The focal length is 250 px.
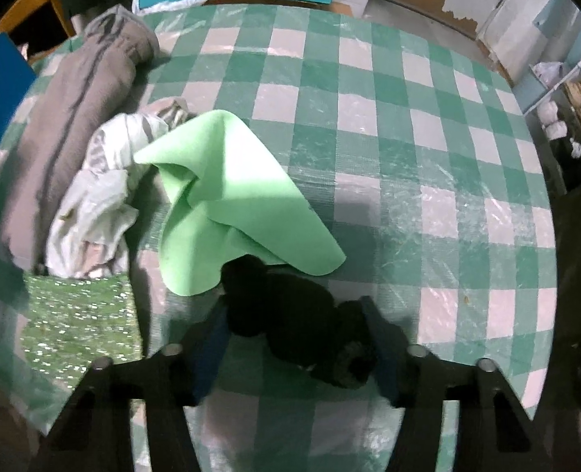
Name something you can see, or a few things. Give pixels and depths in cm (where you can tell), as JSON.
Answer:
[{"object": "green sequin pouch", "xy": [78, 321]}, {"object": "light green cloth", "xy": [230, 202], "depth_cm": 13.2}, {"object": "crumpled white cloth", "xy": [102, 202], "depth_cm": 9.3}]

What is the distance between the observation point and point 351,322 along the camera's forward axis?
0.10m

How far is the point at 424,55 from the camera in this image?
0.17 meters

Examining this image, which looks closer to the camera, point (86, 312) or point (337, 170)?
point (86, 312)

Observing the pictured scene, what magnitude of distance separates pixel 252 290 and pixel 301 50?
18.8cm

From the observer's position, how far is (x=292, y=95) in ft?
0.53

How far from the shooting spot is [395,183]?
15.2 cm

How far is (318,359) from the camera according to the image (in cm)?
9.6

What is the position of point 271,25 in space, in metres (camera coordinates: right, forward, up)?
(-0.017, 0.166, 0.186)

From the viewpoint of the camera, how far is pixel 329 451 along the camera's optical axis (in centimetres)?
10.2

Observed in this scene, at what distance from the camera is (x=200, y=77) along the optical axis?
0.16 metres

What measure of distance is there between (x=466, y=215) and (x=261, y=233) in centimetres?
14.1

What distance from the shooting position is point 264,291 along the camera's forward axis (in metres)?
0.11

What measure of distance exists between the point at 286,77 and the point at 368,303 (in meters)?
0.17

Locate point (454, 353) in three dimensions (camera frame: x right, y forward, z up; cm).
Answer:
(10.5, 12.4, -7.5)

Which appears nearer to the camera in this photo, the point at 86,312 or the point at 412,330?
the point at 86,312

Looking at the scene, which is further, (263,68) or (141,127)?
(263,68)
